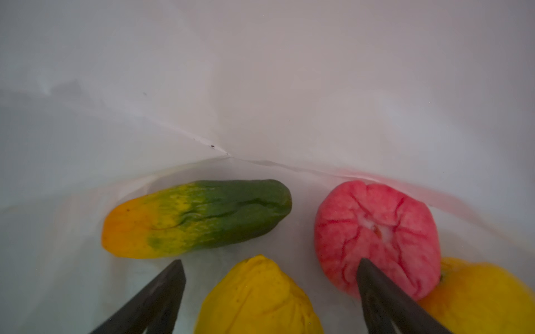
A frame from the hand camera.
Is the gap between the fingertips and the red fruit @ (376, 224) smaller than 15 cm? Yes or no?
Yes

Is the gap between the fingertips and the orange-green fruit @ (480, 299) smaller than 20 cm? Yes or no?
Yes

